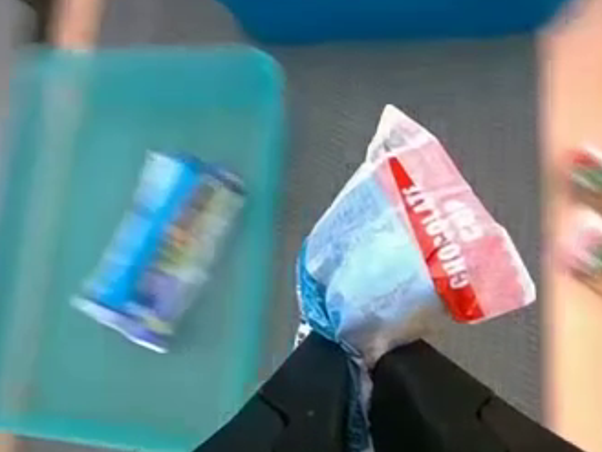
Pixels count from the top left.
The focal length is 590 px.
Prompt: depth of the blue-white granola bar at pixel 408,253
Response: 89 mm.

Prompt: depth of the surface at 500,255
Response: 90 mm.

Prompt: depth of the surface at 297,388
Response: 77 mm.

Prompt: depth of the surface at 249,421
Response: 68 mm.

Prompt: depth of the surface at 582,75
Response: 435 mm.

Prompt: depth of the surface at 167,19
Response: 508 mm.

